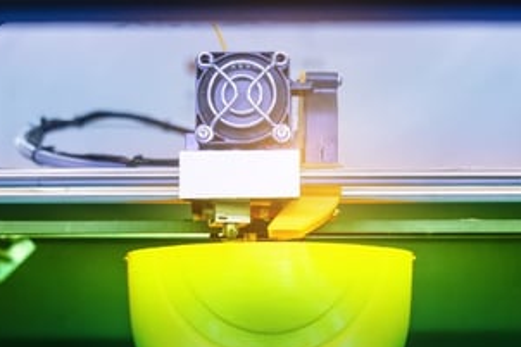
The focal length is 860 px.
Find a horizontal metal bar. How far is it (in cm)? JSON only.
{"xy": [340, 227], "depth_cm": 41.7}
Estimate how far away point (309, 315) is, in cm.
36.7
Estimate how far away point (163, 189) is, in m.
0.357
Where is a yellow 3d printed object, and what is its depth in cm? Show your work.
Location: (269, 328)
Edges: (131, 328), (408, 328)
Size in pixels = 408 - 131 = 277 px
Real size ≈ 11.9 cm
Depth = focal length · real size / size in pixels = 860 · 11.9 / 277 = 36.9 cm
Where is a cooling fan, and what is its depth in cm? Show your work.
Location: (244, 100)
Edges: (195, 85), (294, 118)
Size in pixels = √((294 - 195)² + (118 - 85)²) = 104 px
Real size ≈ 3.9 cm
Depth = focal length · real size / size in pixels = 860 · 3.9 / 104 = 32.2 cm
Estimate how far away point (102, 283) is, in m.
0.555
